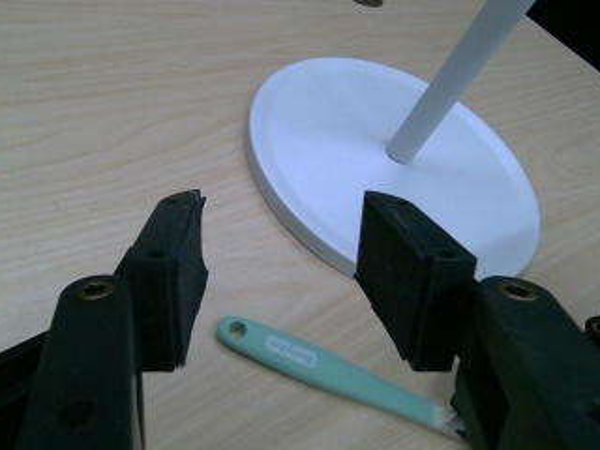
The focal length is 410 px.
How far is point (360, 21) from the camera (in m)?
0.402
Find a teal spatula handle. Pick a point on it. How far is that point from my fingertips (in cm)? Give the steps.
Where the fingertips would meet: at (289, 252), depth ≈ 11.4 cm
Teal spatula handle: at (270, 345), depth ≈ 18.2 cm
Forward = object depth − fingertip depth = 18.2 − 11.4 = 6.8 cm
Right of the fingertips ≈ -0.3 cm
Down from the fingertips ≈ 4.6 cm
Distance = √(forward² + right² + down²) = √(6.8² + (-0.3)² + 4.6²) = 8.2 cm
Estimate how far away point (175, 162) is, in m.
0.240
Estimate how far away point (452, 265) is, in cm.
7.9
